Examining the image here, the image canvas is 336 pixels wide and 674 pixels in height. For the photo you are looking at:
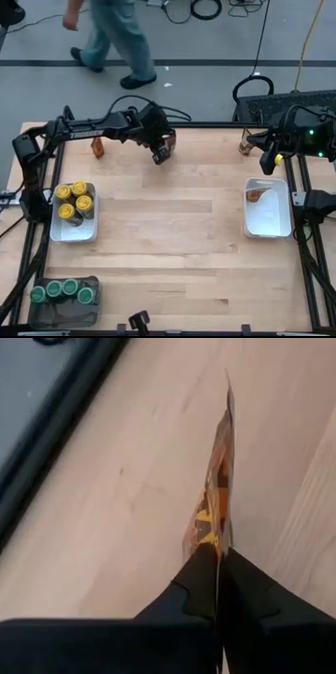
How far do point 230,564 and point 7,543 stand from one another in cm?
16.9

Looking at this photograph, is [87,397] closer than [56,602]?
No

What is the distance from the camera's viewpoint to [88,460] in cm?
21.0

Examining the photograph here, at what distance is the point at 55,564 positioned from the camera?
0.20m

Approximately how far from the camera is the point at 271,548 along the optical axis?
0.19 metres

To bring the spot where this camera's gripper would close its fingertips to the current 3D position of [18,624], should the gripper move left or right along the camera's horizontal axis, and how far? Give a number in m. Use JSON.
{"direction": "left", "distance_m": 0.033}

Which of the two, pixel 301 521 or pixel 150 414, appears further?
pixel 150 414

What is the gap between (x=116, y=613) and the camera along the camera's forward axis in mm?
187

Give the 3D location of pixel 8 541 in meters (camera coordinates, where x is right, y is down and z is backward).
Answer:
(-0.103, 0.023, -0.201)

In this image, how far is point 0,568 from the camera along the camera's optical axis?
0.650 ft

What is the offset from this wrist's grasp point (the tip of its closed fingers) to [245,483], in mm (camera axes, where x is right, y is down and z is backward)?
(36, -35, -90)

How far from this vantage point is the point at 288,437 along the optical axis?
0.669ft

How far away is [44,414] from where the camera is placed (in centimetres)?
20.1

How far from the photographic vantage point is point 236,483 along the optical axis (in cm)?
20.0

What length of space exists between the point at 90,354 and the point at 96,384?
0.065ft

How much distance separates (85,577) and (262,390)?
6.92 inches

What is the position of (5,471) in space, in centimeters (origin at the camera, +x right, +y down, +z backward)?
(-10.2, -2.2, -19.5)

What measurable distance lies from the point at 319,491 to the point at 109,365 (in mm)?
171

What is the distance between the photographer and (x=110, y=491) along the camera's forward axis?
0.670 feet

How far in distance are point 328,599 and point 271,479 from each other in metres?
0.08

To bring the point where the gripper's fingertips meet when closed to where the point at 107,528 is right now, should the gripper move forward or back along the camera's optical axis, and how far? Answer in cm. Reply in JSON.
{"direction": "forward", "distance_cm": 9.0}

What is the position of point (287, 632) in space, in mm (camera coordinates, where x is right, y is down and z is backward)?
(18, 19, -45)

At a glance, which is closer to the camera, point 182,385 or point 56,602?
point 56,602

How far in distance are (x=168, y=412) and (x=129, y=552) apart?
3.96 inches

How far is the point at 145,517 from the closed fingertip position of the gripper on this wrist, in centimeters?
9.6
